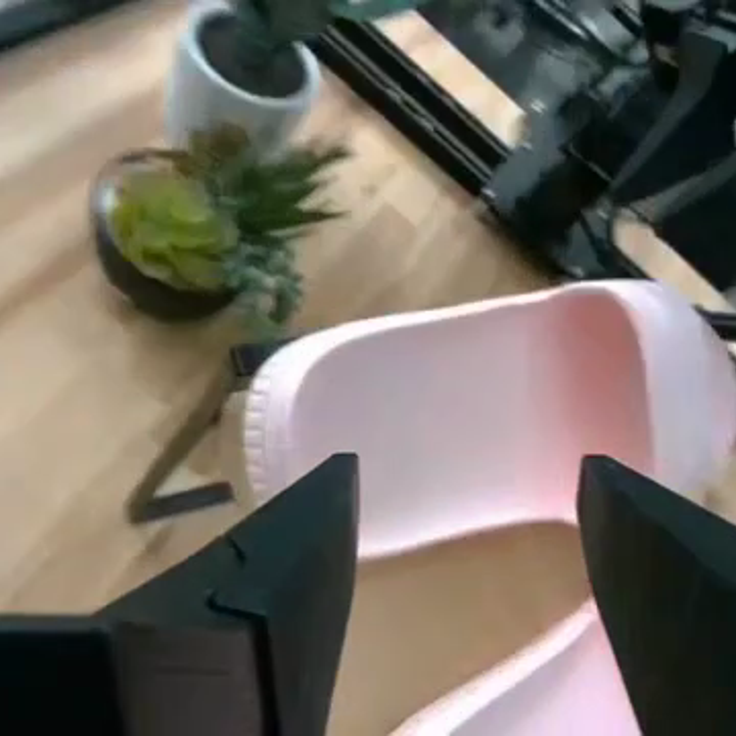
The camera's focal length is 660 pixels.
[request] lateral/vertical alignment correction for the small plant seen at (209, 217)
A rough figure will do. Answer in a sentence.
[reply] Go 0.13 m to the left and 0.01 m up.
